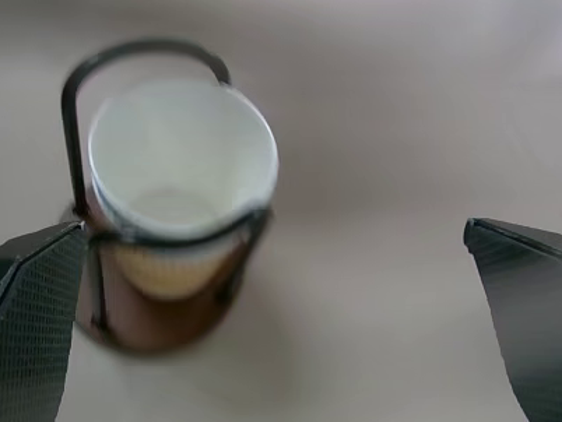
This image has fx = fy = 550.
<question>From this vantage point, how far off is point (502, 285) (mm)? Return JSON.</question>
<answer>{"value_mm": 96}</answer>
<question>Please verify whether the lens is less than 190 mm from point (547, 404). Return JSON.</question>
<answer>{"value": true}</answer>
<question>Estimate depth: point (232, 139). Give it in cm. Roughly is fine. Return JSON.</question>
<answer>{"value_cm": 23}</answer>
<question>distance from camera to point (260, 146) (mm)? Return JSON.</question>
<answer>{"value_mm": 222}</answer>
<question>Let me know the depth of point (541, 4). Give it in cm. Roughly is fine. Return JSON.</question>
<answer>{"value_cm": 51}</answer>
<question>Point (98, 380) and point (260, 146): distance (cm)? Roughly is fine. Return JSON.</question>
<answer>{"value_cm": 15}</answer>
